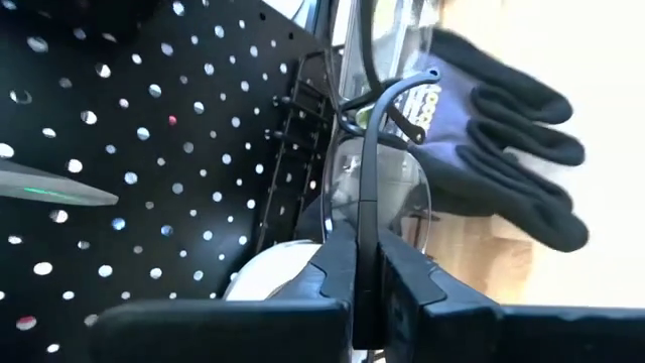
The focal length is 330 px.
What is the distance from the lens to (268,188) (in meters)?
0.244

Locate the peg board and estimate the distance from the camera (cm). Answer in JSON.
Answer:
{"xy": [151, 172], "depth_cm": 18.9}

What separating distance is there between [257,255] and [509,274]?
6.67 inches

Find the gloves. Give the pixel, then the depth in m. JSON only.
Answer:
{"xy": [504, 151], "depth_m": 0.173}

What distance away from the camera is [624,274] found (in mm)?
165

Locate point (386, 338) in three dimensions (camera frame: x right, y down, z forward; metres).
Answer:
(0.015, 0.038, 0.080)

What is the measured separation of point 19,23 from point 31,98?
3.3 centimetres

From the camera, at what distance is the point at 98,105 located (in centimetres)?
16.9

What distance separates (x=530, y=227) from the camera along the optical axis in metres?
0.151

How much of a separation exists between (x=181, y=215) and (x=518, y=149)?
20.1cm

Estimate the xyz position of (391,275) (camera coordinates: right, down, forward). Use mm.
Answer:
(15, 21, 74)

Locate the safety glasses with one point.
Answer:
(388, 182)

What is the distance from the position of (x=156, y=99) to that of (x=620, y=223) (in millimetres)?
265

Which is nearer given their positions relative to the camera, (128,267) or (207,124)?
(128,267)

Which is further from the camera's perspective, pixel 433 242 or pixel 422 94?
pixel 433 242

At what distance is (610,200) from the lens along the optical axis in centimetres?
17.6

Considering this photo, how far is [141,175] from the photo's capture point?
0.186 metres

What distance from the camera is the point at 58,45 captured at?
0.158m

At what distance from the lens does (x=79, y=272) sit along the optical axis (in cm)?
17.0

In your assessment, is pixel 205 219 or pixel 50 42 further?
pixel 205 219
